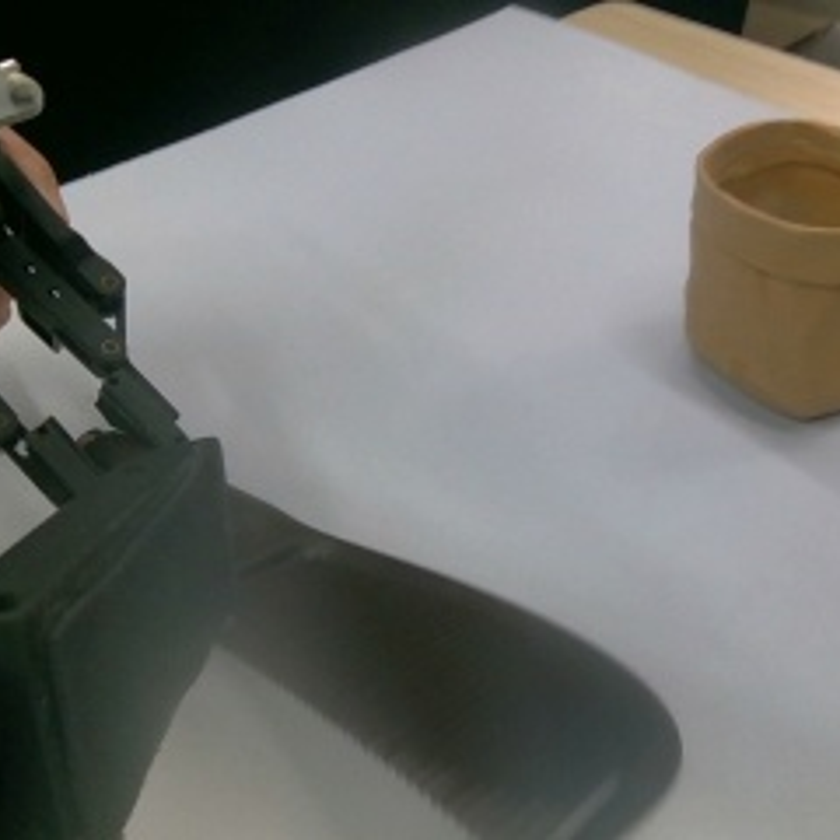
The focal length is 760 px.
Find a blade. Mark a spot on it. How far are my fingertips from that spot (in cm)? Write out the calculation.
Where the fingertips would meet: at (562, 477), depth ≈ 11.2 cm
Blade: at (516, 726), depth ≈ 21.2 cm
Forward = object depth - fingertip depth = 21.2 - 11.2 = 10.0 cm
Right of the fingertips ≈ -0.5 cm
Down from the fingertips ≈ 7.7 cm
Total distance = sqrt(forward^2 + right^2 + down^2) = sqrt(10.0^2 + (-0.5)^2 + 7.7^2) = 12.6 cm
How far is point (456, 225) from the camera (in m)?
0.386
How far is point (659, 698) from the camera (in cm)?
21.3
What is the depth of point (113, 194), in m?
0.451
